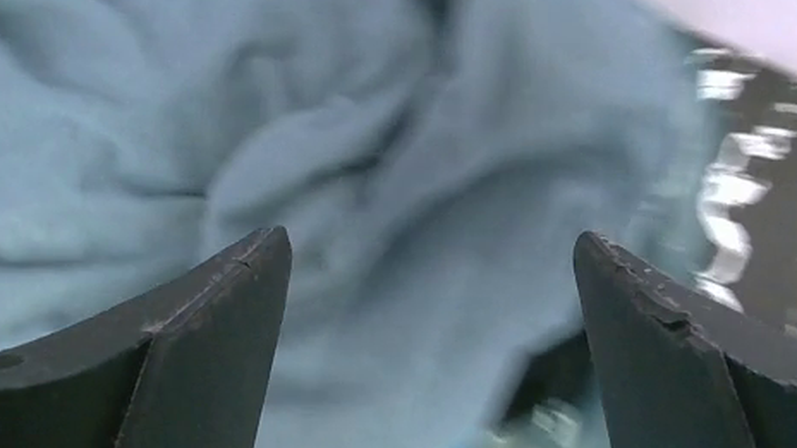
the fabric at pixel [241, 90] distance from lens (m)	0.231
lateral gap to the fabric at pixel [241, 90] (m; positive means left)	0.067
